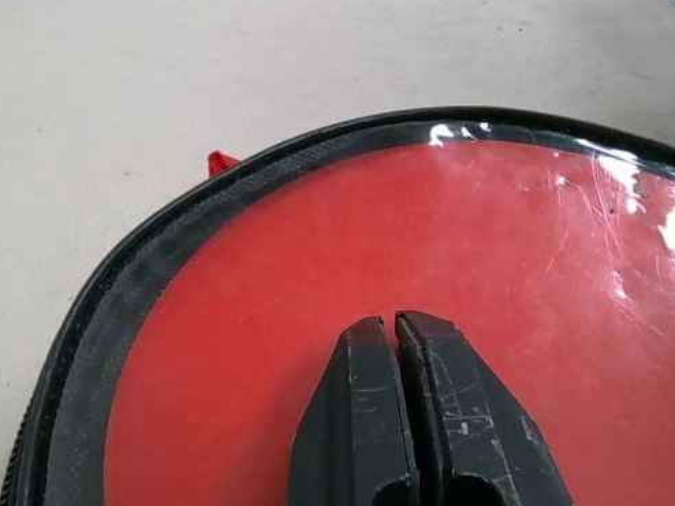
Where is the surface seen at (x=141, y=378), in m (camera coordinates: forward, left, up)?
(0.104, 0.038, -0.024)

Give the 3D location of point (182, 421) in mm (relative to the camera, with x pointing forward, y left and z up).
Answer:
(98, 29, -31)

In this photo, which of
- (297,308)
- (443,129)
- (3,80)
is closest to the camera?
(297,308)

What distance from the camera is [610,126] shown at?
0.178 metres

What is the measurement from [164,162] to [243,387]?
3.71 inches

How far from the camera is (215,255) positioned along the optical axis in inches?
4.95

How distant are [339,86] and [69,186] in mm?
97

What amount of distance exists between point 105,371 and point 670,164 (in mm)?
159

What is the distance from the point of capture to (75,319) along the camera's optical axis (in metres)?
0.110

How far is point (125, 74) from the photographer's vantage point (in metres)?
0.209

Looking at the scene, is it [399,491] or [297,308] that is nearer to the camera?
[399,491]

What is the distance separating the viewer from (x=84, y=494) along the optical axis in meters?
0.088

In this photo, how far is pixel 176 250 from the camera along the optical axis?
0.413ft

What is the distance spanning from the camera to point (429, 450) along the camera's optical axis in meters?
0.065

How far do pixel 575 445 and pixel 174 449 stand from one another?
75mm

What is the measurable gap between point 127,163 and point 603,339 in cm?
14.4

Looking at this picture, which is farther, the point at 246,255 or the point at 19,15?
the point at 19,15

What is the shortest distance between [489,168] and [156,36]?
0.516 feet

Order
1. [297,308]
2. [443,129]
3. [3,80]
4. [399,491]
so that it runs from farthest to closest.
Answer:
[3,80]
[443,129]
[297,308]
[399,491]

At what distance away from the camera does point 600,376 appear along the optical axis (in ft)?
0.359

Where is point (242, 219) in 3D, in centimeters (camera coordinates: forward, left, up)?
(13.3, 2.3, 0.8)

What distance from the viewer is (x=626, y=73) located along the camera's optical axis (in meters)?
0.199

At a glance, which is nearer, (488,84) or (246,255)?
(246,255)
